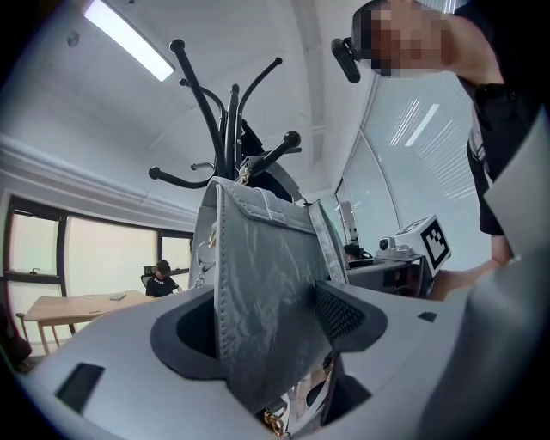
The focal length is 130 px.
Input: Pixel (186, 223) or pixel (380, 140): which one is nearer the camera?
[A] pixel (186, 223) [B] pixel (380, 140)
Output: B
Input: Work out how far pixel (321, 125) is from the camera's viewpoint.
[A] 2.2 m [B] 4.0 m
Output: A
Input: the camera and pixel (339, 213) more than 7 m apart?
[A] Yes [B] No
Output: B
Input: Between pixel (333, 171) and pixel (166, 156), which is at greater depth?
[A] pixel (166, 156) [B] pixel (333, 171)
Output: B
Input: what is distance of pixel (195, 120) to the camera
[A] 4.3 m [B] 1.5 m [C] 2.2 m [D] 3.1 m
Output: B
